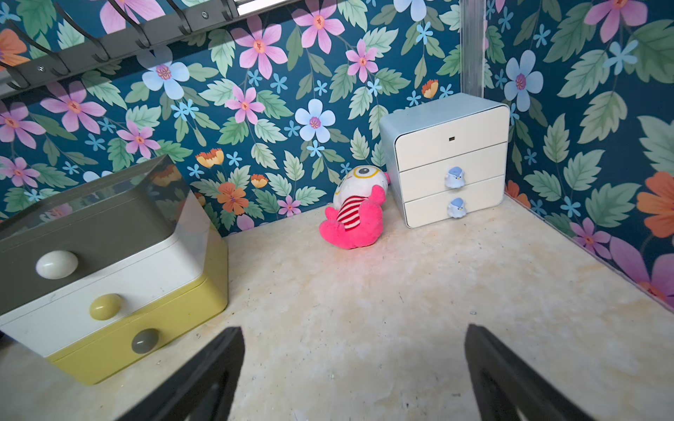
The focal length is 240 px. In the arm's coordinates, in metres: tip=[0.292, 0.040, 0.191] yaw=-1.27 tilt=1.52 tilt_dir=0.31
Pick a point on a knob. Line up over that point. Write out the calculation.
Knob: pixel (104, 309)
Going straight down, the gripper lands: below the image
Offset right in the image: about -0.327 m
Offset up in the image: about 0.131 m
Image right, in the arm's axes = (cos(yaw), sin(yaw)) = (cos(-1.27), sin(-1.27)) = (0.296, -0.955)
Image up, in the arm's axes = (-sin(yaw), cos(yaw)) = (0.955, 0.296)
Move = offset right * image right + offset up * image up = -0.327 * (0.296, -0.955) + 0.131 * (0.955, 0.296) = (0.028, 0.351) m
Target = tip + move = (0.292, 0.040) + (0.028, 0.351) = (0.320, 0.391) m
Length of the move = sqrt(0.028^2 + 0.351^2) = 0.352 m
Already lined up (within 0.02 m)? 0.352 >= 0.02, so no
